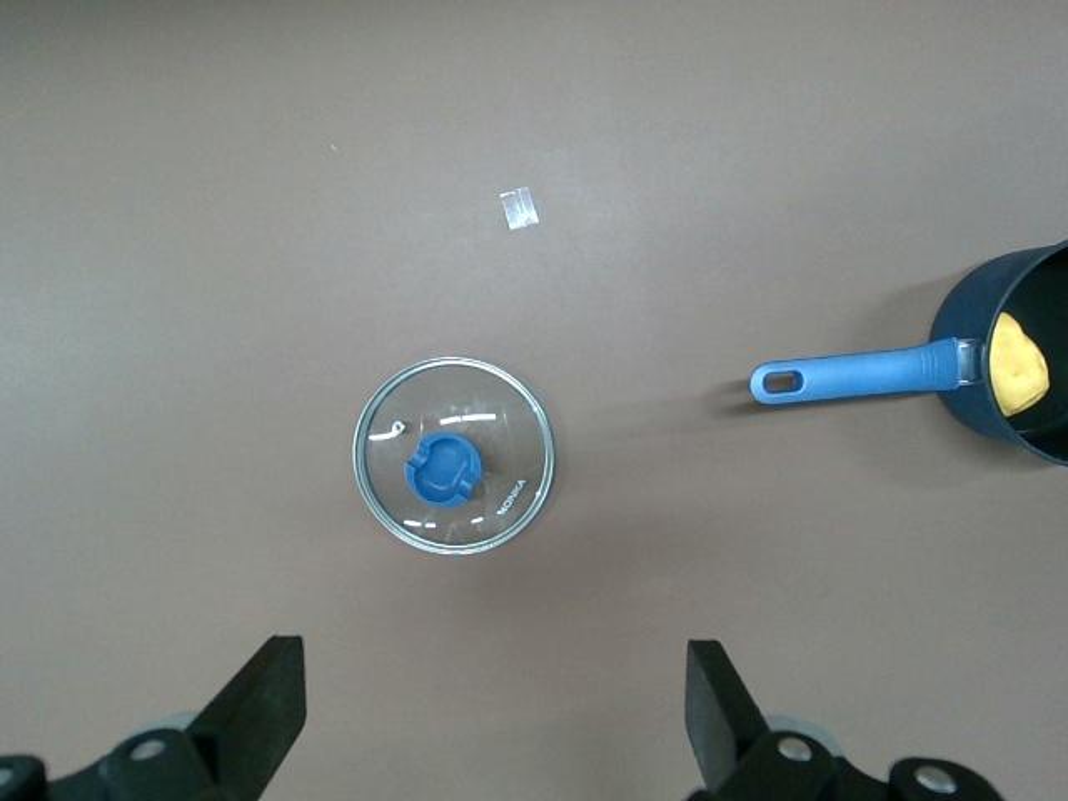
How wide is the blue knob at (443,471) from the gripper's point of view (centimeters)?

I'd estimate 5.3 cm.

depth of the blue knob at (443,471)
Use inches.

Roughly 20.4 in from the viewpoint.

